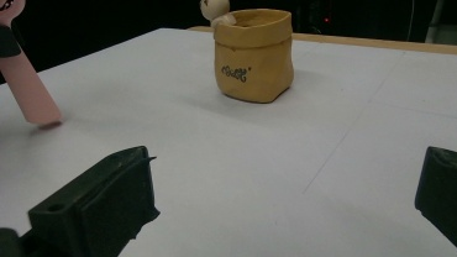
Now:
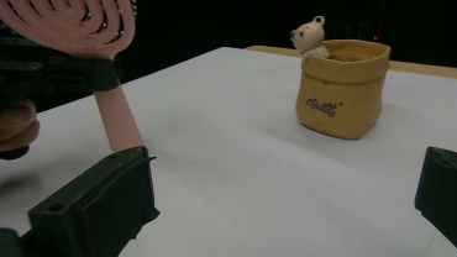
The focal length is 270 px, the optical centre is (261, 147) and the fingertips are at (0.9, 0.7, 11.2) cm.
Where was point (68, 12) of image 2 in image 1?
out of view
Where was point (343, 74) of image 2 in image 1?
[246, 39]
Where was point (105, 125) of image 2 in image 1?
[15, 95]
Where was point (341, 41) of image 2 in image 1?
[252, 11]
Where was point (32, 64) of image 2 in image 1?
out of view
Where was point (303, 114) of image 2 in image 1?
[221, 82]
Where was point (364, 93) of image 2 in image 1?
[269, 56]
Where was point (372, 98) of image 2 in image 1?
[278, 62]
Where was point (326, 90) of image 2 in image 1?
[235, 56]
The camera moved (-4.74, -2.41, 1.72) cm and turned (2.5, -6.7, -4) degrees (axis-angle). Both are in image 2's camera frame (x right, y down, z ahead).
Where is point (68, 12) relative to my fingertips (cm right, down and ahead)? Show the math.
Match in image 1: out of view, so can't triangulate
Depth by eye ≈ 15.7 cm
Right of the camera ≈ -11.4 cm
Down from the camera ≈ -8.0 cm
Offset = (right, down, depth) - fingertips = (-11.4, -8.0, 15.7) - (0.9, 0.7, 11.2) = (-12.3, -8.7, 4.5) cm
Would the fingertips close on that exact spot? no
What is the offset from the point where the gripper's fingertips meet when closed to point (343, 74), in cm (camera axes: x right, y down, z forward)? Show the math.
Match in image 1: (246, 39)
Lens distortion: small
Without the rotation = (246, 39) rotated by (-2.5, 6.7, 4) degrees = (285, 53)
Shift in x = 285 - 343 = -58 px
Pixels from centre = 285 - 261 = 24 px
Depth = (focal length * move right - pixels from centre * move ahead) / shift = (270 * (-4.74) - 24 * 1.72) / (-58) = (-1279.8 - 41.28) / (-58) = -1321.08 / (-58) = 22.8 cm
Right of the camera = (x - centre x) * depth / focal length = (343 - 261) * 22.8 / 270 = 6.9 cm
Down from the camera = (y - centre y) * depth / focal length = (74 - 147) * 22.8 / 270 = -6.2 cm
Offset = (right, down, depth) - fingertips = (6.9, -6.2, 22.8) - (0.9, 0.7, 11.2) = (6.0, -6.9, 11.6) cm
Would the fingertips close on that exact spot? no
